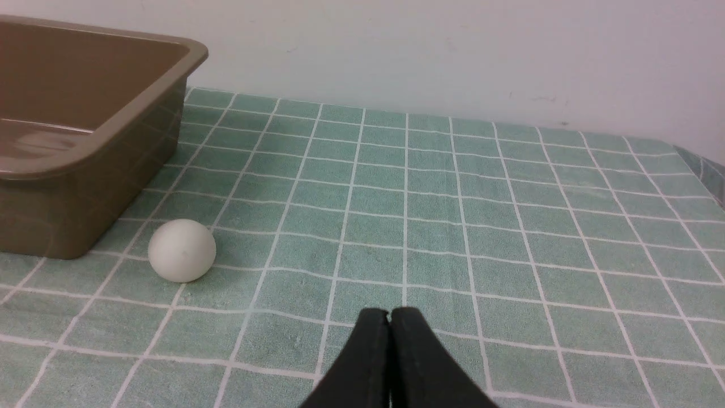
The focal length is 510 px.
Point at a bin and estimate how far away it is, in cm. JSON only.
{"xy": [85, 153], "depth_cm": 28.5}
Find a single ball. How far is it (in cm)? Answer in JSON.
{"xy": [182, 251], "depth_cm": 32.1}
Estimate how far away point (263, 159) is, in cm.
47.6
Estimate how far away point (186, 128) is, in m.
0.509
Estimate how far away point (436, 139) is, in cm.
53.6
